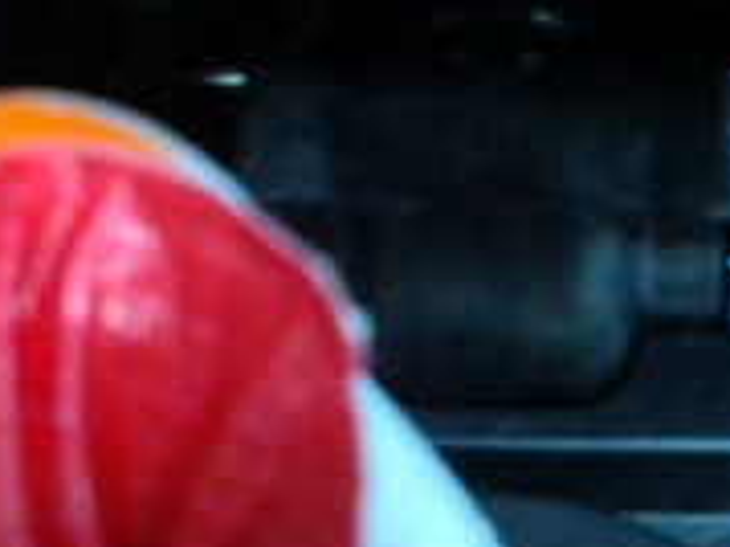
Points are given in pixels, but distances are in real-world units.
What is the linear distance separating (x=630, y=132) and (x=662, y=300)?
0.03 meters

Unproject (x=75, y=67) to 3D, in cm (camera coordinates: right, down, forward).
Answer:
(-2.6, -1.9, 11.6)

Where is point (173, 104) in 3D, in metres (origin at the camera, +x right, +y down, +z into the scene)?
(-0.018, -0.016, 0.118)

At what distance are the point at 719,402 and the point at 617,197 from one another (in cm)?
3.1

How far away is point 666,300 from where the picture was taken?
0.10m

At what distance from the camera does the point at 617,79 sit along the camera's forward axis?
0.251 ft

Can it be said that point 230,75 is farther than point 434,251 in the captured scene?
Yes

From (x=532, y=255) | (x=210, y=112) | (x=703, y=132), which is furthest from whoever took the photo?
(x=210, y=112)

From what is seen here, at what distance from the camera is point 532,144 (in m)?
0.08

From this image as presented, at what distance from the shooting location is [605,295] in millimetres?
98

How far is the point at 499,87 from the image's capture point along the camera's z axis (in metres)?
0.08

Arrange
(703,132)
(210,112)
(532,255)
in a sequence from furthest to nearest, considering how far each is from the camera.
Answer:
(210,112) → (532,255) → (703,132)

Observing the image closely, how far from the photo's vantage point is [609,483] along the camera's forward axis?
9.9cm

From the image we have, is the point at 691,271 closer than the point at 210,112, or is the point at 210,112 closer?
the point at 691,271

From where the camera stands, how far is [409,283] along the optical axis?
0.10 meters

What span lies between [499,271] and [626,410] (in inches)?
0.59

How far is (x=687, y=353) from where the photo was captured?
0.10m

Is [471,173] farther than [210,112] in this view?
No

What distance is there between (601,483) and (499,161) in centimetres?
3.5

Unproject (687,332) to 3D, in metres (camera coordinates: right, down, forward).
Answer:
(0.026, 0.005, 0.101)

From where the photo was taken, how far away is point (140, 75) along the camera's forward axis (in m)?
0.12

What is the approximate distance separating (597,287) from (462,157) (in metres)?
0.03
